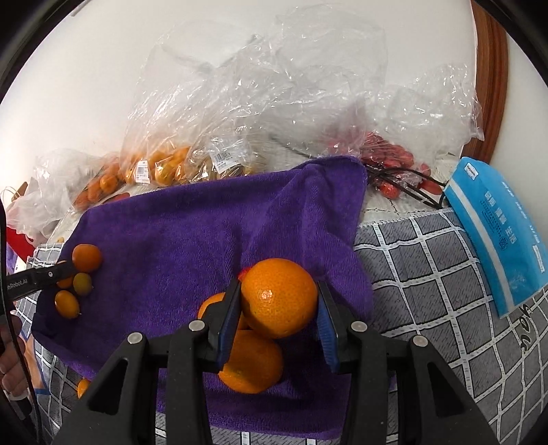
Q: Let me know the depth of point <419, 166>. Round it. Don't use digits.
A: twenty-two centimetres
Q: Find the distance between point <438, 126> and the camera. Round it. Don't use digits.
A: twenty-one centimetres
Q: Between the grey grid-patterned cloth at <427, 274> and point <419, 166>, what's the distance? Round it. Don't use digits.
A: fifteen centimetres
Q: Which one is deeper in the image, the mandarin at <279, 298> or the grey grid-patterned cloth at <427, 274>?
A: the grey grid-patterned cloth
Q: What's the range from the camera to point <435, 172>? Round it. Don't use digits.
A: twenty-three centimetres
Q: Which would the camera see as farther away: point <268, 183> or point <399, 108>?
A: point <399, 108>
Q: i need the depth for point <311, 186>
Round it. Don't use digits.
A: eighteen centimetres
